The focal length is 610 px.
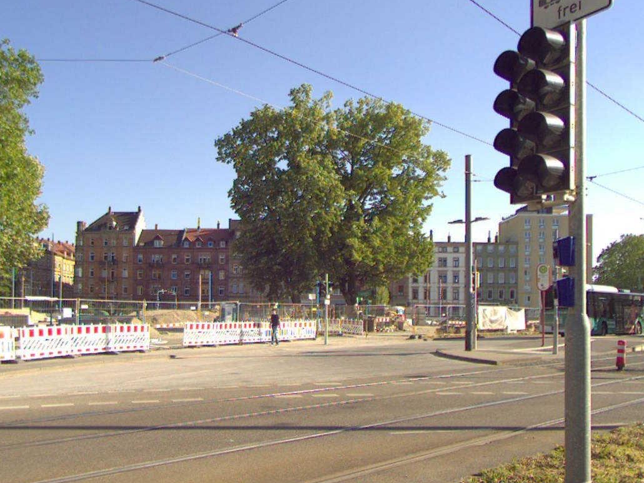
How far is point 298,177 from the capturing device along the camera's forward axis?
49813 millimetres

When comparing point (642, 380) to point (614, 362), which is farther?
point (614, 362)

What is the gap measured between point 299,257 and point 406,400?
42.7 metres

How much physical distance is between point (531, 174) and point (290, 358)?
14.6m

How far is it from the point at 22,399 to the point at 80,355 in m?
10.0

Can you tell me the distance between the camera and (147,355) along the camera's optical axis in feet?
65.7

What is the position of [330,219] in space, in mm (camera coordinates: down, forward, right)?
(-1847, 55475, 674)

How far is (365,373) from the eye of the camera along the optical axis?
14121 mm

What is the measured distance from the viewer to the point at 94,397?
31.4ft

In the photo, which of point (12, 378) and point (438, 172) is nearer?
point (12, 378)

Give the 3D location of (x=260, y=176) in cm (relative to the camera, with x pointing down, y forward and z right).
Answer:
(-555, 5552, -559)

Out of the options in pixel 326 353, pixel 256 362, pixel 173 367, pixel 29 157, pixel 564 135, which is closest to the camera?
pixel 564 135

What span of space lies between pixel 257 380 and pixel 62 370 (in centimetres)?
563

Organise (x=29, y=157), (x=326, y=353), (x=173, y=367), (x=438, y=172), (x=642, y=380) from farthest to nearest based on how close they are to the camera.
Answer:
1. (x=438, y=172)
2. (x=29, y=157)
3. (x=326, y=353)
4. (x=173, y=367)
5. (x=642, y=380)

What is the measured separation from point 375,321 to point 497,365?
33622 mm

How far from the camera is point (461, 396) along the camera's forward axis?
10756mm

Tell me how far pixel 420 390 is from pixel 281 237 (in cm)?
4405

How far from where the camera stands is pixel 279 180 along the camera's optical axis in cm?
5153

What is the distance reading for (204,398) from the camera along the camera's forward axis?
9640 millimetres

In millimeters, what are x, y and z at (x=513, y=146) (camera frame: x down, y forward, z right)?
(-647, 4700, 1354)

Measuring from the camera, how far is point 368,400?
990 cm

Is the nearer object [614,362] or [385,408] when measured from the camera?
[385,408]

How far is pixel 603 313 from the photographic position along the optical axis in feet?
133
